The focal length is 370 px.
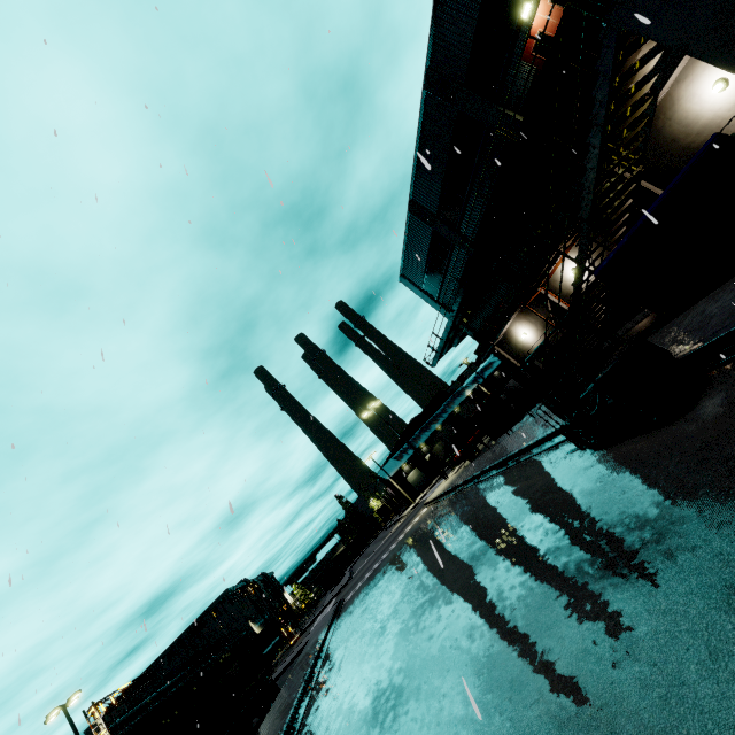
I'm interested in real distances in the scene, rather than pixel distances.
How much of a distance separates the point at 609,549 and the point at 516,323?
23.8 meters

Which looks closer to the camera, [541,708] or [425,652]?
[541,708]

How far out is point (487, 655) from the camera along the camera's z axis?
16.5ft

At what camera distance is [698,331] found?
6902mm

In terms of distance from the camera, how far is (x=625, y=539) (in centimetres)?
439

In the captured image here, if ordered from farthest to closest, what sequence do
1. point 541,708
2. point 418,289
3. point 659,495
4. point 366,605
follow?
point 418,289 → point 366,605 → point 659,495 → point 541,708

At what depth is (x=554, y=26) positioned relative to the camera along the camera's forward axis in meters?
13.9

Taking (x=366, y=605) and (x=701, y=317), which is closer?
(x=701, y=317)

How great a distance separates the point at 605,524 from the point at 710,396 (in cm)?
241

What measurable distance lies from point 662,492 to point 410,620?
7.55m

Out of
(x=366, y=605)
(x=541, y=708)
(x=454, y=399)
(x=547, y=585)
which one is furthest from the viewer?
(x=454, y=399)

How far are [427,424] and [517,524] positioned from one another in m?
62.1

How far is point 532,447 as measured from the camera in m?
12.6

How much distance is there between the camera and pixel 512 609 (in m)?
5.41

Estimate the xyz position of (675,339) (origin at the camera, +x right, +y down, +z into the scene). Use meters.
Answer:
(6.49, -0.59, 7.73)

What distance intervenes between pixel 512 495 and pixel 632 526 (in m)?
6.35

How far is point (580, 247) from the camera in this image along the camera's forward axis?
1045 centimetres

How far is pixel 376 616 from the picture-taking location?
1403cm

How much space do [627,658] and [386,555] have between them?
31.0 m

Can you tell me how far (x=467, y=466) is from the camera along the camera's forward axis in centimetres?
2636

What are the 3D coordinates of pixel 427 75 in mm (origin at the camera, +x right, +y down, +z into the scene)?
(3053, -14800, 18609)

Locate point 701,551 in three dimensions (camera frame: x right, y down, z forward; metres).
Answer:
(2.99, 1.65, 3.29)

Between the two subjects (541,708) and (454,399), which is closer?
(541,708)
